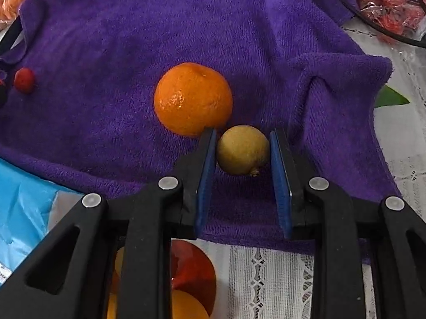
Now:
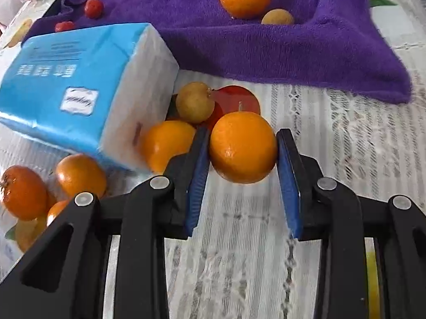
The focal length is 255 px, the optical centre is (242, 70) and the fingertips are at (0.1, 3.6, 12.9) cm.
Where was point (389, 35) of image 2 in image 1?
[393, 158]
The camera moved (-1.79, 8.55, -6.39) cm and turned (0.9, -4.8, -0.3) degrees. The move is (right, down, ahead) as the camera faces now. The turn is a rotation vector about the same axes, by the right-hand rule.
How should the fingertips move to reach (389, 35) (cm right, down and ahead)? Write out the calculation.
Match in image 1: (393, 158)
Lens distortion: too large to triangulate
Estimated depth ≈ 18.4 cm
Right of the camera ≈ 12.2 cm
Down from the camera ≈ -2.9 cm
From the fingertips = (right, down, depth) - fingertips = (12.2, -2.9, 18.4) - (0.1, 3.6, 12.9) = (12.1, -6.5, 5.5) cm
If I closed now, would that point be between the fingertips? no
